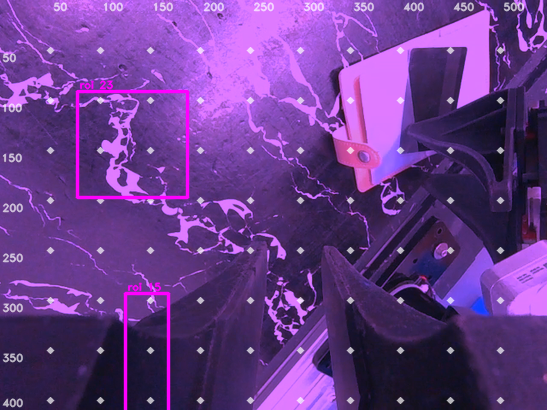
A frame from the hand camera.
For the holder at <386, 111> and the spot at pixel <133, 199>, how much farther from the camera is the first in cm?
Around 5.3 cm, I think.
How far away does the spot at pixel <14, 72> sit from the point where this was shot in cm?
I'd say 19.2 cm.
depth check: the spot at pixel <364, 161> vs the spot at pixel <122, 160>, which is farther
The spot at pixel <364, 161>, I'd say.
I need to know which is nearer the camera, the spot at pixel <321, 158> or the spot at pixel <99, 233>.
The spot at pixel <99, 233> is nearer the lens.
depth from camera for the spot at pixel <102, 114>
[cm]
Roughly 21.5 cm.
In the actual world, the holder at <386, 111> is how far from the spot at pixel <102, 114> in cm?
Estimated: 20.4 cm.
